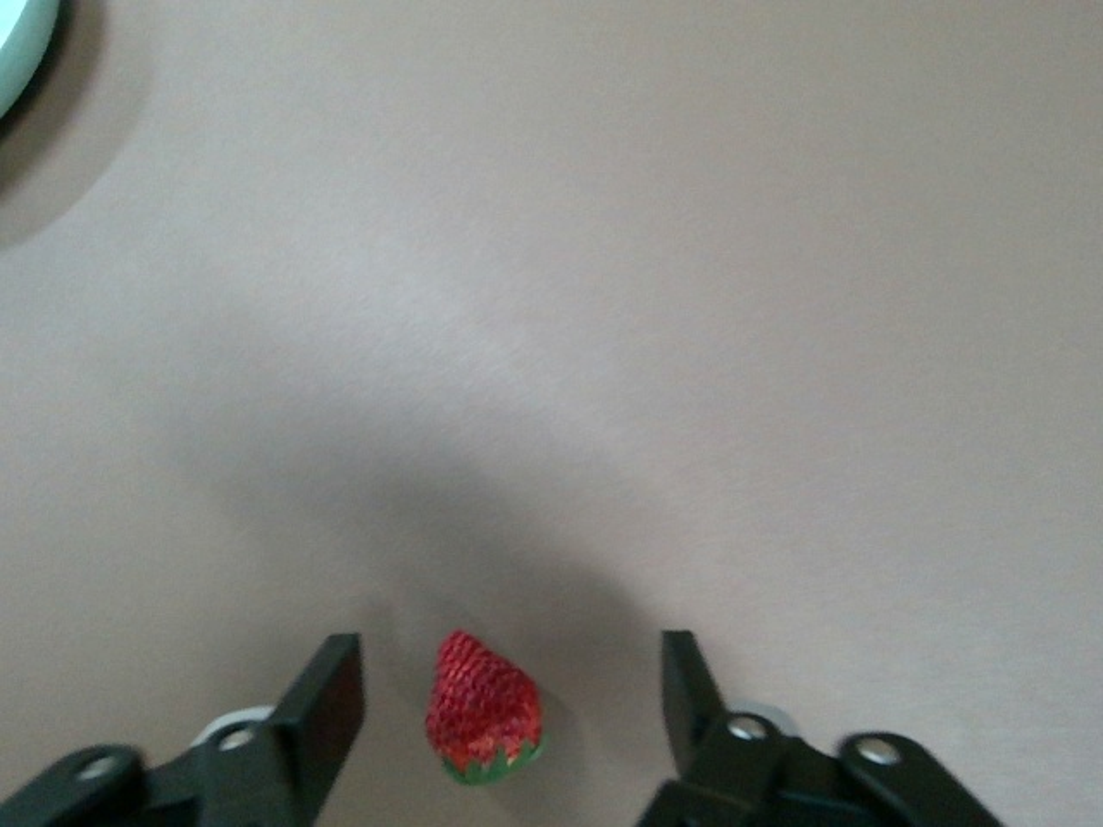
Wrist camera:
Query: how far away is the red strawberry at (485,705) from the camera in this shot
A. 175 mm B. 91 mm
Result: A
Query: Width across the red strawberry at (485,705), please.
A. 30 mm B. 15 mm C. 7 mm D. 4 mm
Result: A
